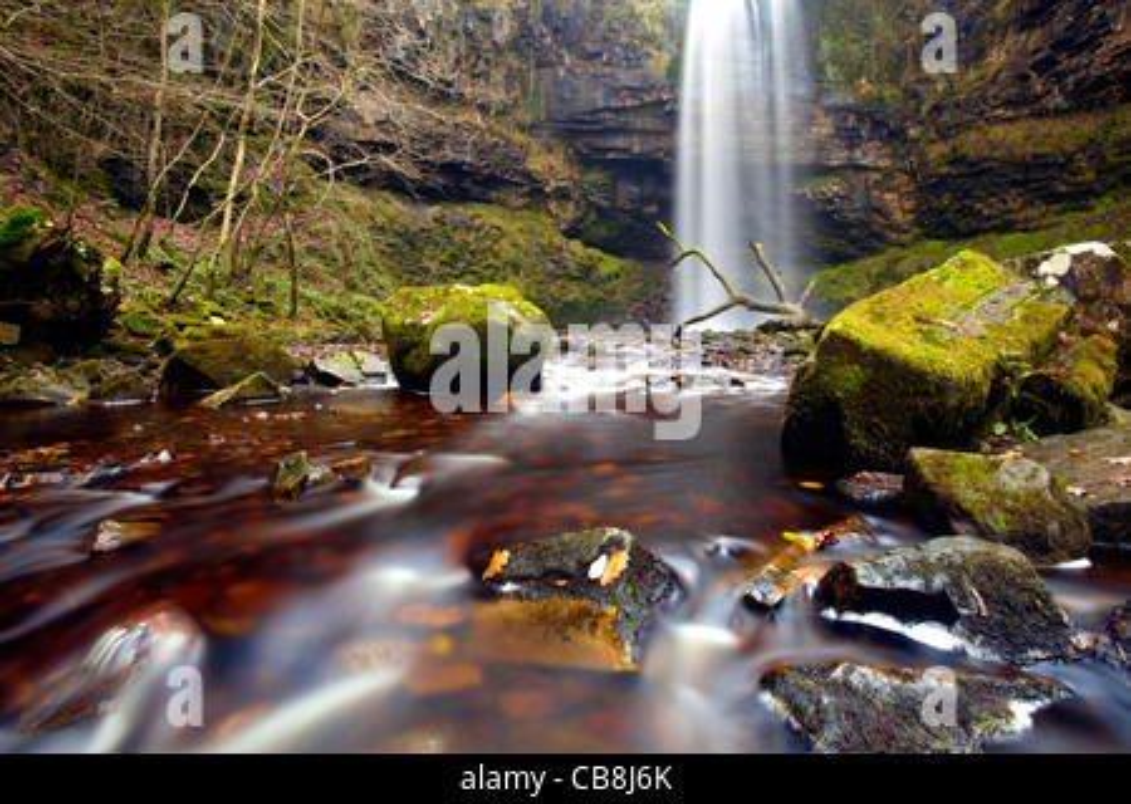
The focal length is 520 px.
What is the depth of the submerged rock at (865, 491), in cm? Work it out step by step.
Edges: (835, 488), (904, 488)
True size ≈ 39.1 cm
Size in pixels = 904 - 835 = 69 px
Distance from the camera = focal length × true size / size in pixels = 520 × 39.1 / 69 = 294.7 cm
